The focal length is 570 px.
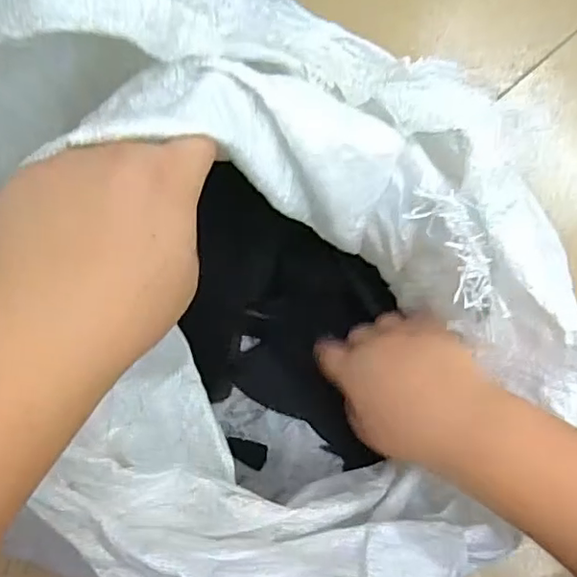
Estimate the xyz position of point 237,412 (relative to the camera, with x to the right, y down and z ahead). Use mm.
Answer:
(-46, 111, 488)

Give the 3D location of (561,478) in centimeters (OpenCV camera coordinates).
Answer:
(13.3, 9.6, 28.6)

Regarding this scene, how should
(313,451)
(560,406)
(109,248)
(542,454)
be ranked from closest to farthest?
(109,248)
(542,454)
(560,406)
(313,451)

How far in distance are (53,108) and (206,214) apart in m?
0.129

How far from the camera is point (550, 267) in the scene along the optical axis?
0.320 metres

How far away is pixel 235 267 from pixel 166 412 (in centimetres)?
12.4

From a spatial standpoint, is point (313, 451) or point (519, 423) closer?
point (519, 423)

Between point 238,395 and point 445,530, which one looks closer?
point 445,530

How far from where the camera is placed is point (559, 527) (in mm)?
280

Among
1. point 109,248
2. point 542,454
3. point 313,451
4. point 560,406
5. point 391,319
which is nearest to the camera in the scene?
point 109,248

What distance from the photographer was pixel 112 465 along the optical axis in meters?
0.290

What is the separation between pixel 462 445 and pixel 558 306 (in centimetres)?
8.8

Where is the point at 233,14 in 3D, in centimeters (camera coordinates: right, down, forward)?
(-2.5, -11.4, 26.2)

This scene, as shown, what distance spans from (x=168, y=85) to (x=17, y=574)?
44.0 centimetres

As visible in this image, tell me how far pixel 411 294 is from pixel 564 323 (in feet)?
0.323

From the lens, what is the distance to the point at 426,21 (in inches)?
21.23

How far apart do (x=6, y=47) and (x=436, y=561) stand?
34.4 cm

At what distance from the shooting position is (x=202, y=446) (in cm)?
36.2

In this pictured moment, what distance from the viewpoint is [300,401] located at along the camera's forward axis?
19.18 inches

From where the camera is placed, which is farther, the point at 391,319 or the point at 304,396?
the point at 304,396

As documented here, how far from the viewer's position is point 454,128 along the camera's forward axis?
29.4 cm

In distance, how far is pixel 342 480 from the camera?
0.395 m

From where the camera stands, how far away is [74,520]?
0.936 feet
